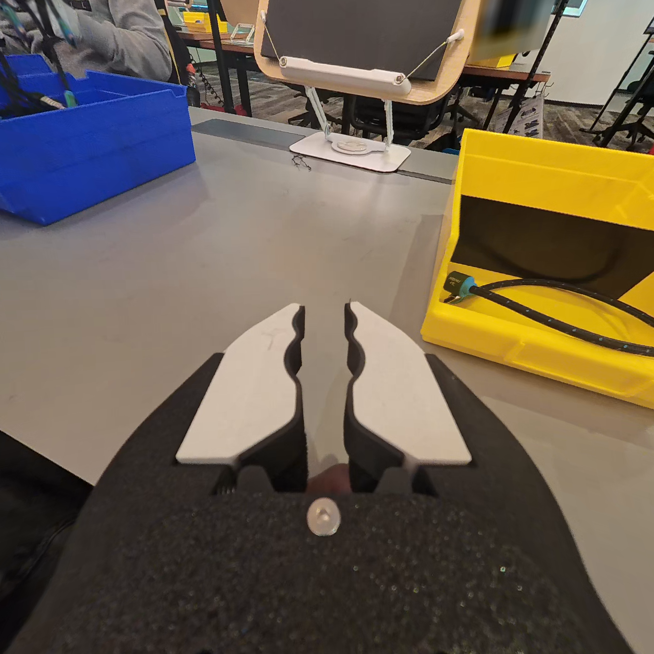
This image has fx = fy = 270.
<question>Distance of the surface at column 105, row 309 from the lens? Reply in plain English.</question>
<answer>Looking through the camera, the surface at column 105, row 309 is about 24.9 centimetres away.</answer>
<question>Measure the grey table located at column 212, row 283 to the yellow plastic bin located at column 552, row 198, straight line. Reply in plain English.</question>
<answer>The straight-line distance between the grey table located at column 212, row 283 and the yellow plastic bin located at column 552, row 198 is 43.0 centimetres.</answer>
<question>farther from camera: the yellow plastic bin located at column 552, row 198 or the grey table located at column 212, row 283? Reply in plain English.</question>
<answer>Seen from the camera, of the yellow plastic bin located at column 552, row 198 and the grey table located at column 212, row 283 the further one is the yellow plastic bin.</answer>
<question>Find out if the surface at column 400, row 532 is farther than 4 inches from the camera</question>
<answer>No.</answer>
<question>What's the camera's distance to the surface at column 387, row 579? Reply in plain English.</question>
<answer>The distance between the lens and the surface at column 387, row 579 is 4.2 centimetres.</answer>
